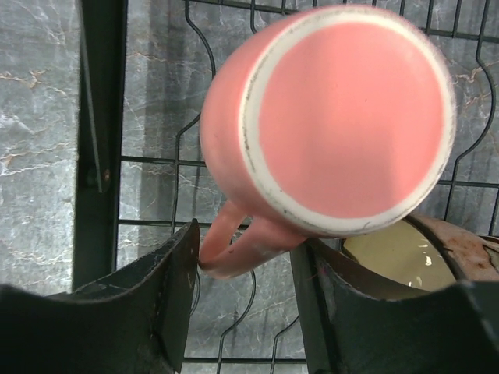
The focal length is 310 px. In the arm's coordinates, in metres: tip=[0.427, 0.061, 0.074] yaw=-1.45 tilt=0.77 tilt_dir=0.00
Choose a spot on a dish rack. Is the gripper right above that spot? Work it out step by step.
Dish rack: pixel (461, 29)
Spot straight below the gripper: (244, 230)
Error right in the image ≈ 0.155 m
Error up in the image ≈ 0.121 m
Image right, in the arm's axes = (cos(yaw), sin(yaw)) = (cos(-1.45), sin(-1.45)) = (0.121, -0.993)
Image up, in the arm's axes = (-sin(yaw), cos(yaw)) = (0.993, 0.121)
Move = error right · image right + error up · image up = 0.155 · (0.121, -0.993) + 0.121 · (0.993, 0.121) = (0.139, -0.139) m
Target = tip + move = (0.427, 0.061) + (0.139, -0.139) = (0.566, -0.078) m
Distance to move = √(0.139² + (-0.139)²) = 0.197 m
Lined up (within 0.02 m)? 0.197 ≥ 0.02, so no
